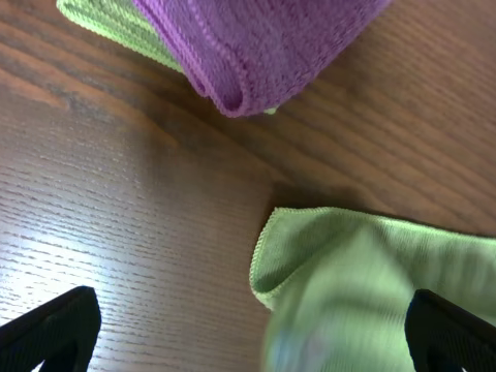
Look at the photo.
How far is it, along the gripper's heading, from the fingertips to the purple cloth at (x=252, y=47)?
~7.4 centimeters
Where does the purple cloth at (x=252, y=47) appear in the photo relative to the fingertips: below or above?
Above
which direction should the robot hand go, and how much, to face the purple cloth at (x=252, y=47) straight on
Right by 0.2 centimeters, then up by 6.3 centimeters
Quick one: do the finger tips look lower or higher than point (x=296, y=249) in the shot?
Lower
